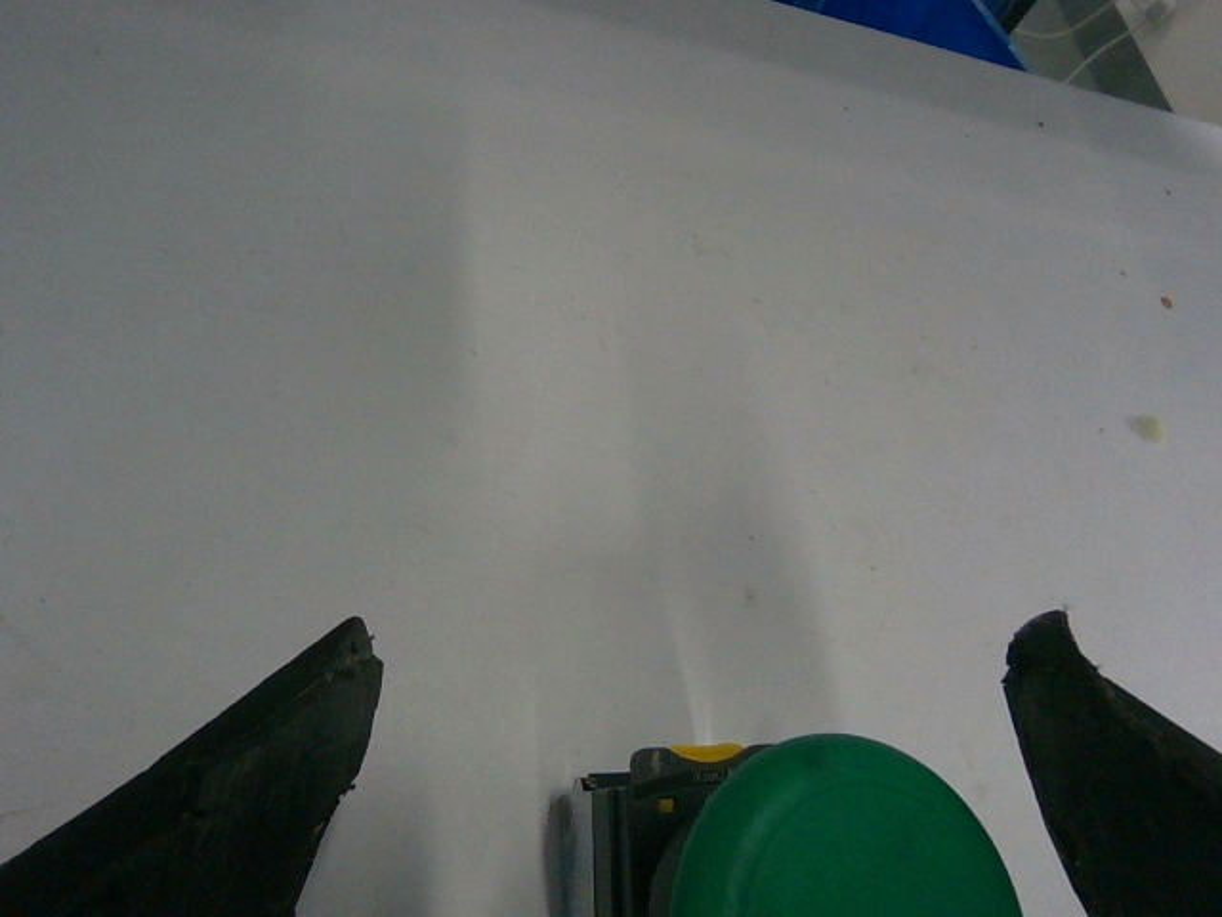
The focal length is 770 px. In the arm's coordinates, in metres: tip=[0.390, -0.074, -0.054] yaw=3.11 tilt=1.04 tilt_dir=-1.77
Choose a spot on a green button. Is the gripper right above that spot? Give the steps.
Green button: at (821, 841)
Going straight down, the gripper lands at: (604, 707)
Gap right in the image ≈ 0.003 m
Gap up in the image ≈ -0.024 m
Image right, in the arm's axes = (cos(yaw), sin(yaw)) = (cos(3.11), sin(3.11)) = (-1.000, 0.032)
Image up, in the arm's axes = (-sin(yaw), cos(yaw)) = (-0.032, -1.000)
Move = gap right · image right + gap up · image up = 0.003 · (-1.000, 0.032) + (-0.024) · (-0.032, -1.000) = (-0.002, 0.024) m
Target = tip + move = (0.390, -0.074) + (-0.002, 0.024) = (0.388, -0.050) m
Length of the move = √((-0.002)² + 0.024²) = 0.024 m
Lined up (within 0.02 m)? 0.024 ≥ 0.02, so no
